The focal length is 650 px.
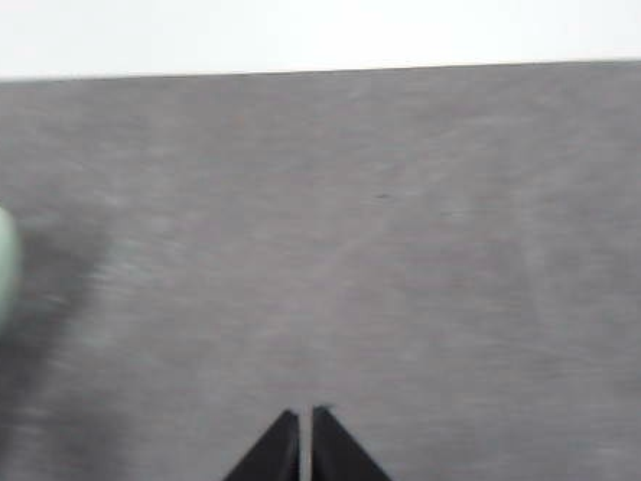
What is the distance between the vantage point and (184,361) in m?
0.309

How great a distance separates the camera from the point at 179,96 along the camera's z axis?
63.7 cm

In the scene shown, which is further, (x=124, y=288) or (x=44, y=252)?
(x=44, y=252)

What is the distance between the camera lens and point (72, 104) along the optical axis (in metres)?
0.616

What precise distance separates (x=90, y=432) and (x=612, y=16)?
644 mm

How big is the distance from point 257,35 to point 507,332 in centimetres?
46.2

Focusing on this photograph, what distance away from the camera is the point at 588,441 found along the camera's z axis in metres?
0.267

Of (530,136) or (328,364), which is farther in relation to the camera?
(530,136)

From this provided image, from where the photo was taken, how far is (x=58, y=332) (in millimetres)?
327

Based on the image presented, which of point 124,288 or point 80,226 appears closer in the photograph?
point 124,288

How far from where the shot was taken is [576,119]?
57.5 cm

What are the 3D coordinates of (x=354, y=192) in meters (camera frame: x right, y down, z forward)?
(0.024, -0.033, 0.460)

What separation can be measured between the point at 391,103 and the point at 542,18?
7.62 inches

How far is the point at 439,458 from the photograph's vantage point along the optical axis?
0.260 meters

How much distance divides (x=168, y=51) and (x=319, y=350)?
0.469 meters

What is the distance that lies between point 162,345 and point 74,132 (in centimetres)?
30.9

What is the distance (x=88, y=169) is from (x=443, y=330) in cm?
30.7

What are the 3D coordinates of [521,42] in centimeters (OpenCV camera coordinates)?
(20.6, -20.3, 69.0)

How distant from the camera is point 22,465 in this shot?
0.256 m

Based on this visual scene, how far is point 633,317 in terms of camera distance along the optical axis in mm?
338

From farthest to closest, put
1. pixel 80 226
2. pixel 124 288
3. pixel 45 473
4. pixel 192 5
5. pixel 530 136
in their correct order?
pixel 192 5 > pixel 530 136 > pixel 80 226 > pixel 124 288 > pixel 45 473

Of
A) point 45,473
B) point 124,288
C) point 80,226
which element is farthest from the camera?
point 80,226

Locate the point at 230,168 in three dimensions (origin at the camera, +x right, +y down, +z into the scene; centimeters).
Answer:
(-6.9, -5.5, 49.5)
